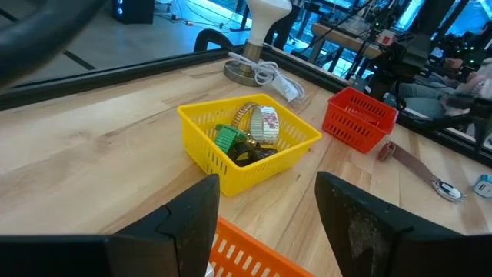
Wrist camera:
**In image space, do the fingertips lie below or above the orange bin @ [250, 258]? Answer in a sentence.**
In the picture, the fingertips are above the orange bin @ [250, 258].

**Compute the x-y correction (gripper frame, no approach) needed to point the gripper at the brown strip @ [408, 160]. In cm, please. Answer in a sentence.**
To center the brown strip @ [408, 160] on the tool axis, the gripper moves 27.7 cm to the right and 12.8 cm down.

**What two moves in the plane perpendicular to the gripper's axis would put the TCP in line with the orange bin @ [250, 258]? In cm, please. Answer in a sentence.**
In the end effector's frame, pointing the fingers straight at the orange bin @ [250, 258] calls for a shift of 0.9 cm to the left and 7.8 cm down.

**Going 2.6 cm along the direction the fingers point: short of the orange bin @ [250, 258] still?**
Yes.

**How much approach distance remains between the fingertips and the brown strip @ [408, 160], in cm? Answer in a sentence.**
The fingertips would draw level with the brown strip @ [408, 160] after a forward move of 30.9 cm.

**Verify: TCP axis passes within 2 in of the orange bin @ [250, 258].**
No.

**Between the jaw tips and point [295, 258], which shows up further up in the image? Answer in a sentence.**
In the image, the jaw tips appear further up.

